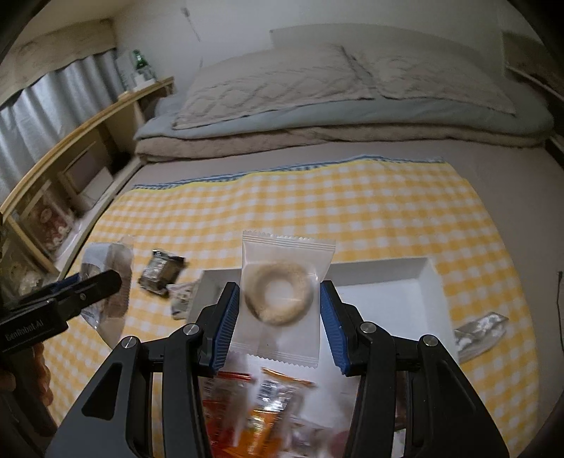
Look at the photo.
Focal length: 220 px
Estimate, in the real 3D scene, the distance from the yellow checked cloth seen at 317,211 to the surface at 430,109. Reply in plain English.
I'd say 56.0 cm.
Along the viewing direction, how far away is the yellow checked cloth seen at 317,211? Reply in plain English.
The depth is 39.1 cm.
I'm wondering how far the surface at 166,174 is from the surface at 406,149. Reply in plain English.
Looks like 77.0 cm.
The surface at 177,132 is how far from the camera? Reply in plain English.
Depth: 65.4 cm.
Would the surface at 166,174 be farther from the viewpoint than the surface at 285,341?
yes
